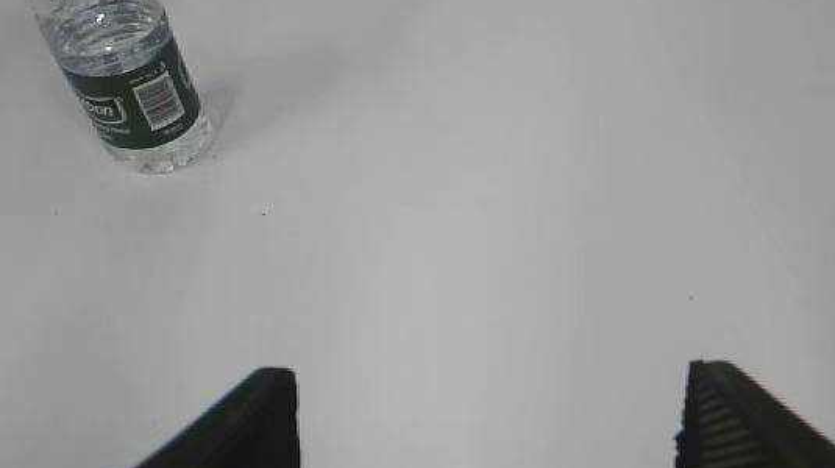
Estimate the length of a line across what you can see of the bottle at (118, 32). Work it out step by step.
Real span ≈ 5.7 cm
Edges: (54, 62), (165, 11)
Apparent span = √((165 - 54)² + (62 - 11)²) = 122 px
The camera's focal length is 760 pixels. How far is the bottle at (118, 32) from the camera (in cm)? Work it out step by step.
Distance = focal length · real span / apparent span = 760 · 5.7 / 122 = 35.5 cm
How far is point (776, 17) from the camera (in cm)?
54.3
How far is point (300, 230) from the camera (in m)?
0.42
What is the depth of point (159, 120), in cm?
40.8
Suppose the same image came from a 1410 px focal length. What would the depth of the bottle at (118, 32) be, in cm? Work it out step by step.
Distance = focal length · real span / apparent span = 1410 · 5.7 / 122 = 65.9 cm
